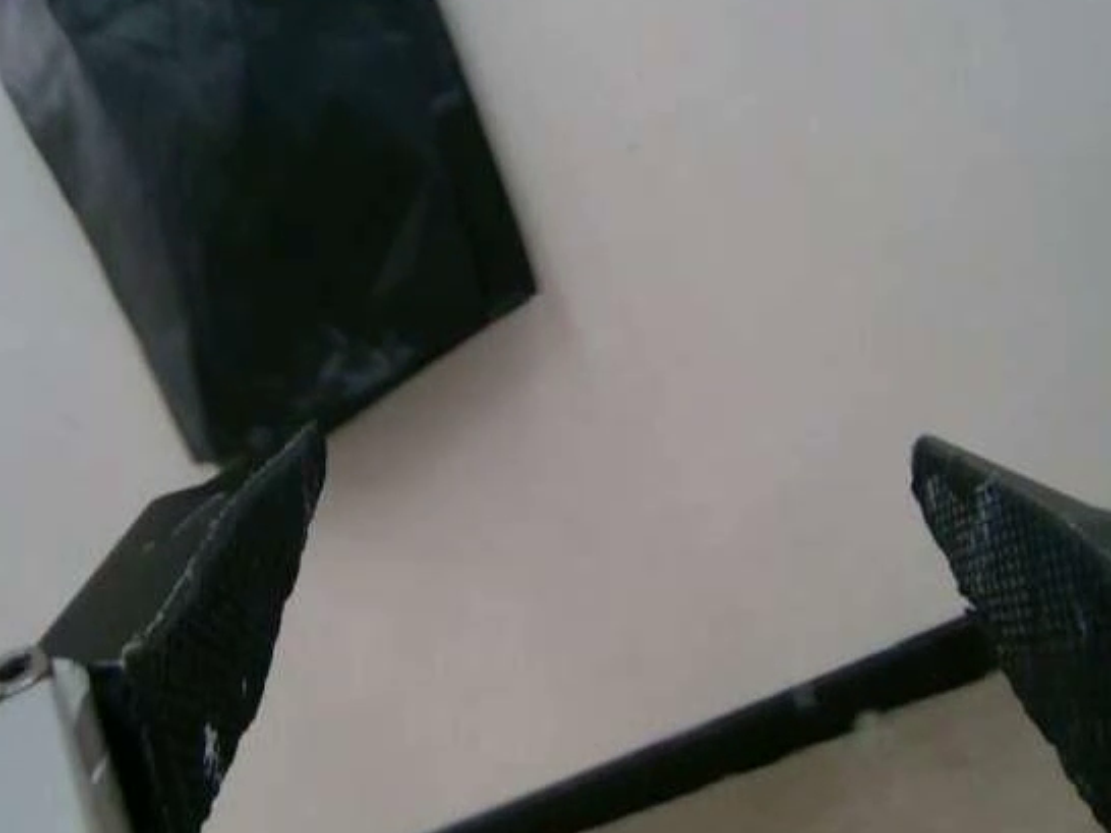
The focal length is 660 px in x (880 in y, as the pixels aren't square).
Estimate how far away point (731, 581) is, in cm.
54.1
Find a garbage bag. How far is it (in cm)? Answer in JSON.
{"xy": [249, 115], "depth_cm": 41.0}
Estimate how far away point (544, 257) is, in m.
0.473
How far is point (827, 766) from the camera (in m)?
0.564
